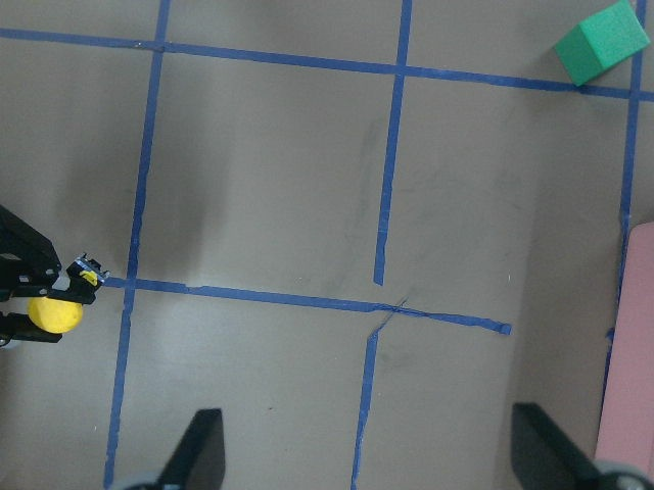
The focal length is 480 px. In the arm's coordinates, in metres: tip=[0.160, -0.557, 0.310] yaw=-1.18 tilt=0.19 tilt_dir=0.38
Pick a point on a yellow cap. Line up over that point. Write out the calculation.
Yellow cap: at (53, 315)
Going straight down, the gripper lands at: (342, 327)
Offset right in the image ≈ -0.221 m
Offset up in the image ≈ 0.024 m
Image right, in the arm's axes = (cos(yaw), sin(yaw)) = (cos(-1.18), sin(-1.18)) = (0.381, -0.925)
Image up, in the arm's axes = (-sin(yaw), cos(yaw)) = (0.925, 0.381)
Move = offset right × image right + offset up × image up = -0.221 × (0.381, -0.925) + 0.024 × (0.925, 0.381) = (-0.062, 0.214) m
Goal = tip + move = (0.160, -0.557) + (-0.062, 0.214) = (0.098, -0.343) m
Length of the move = √((-0.062)² + 0.214²) = 0.223 m
Already lined up (within 0.02 m)? 0.223 ≥ 0.02, so no
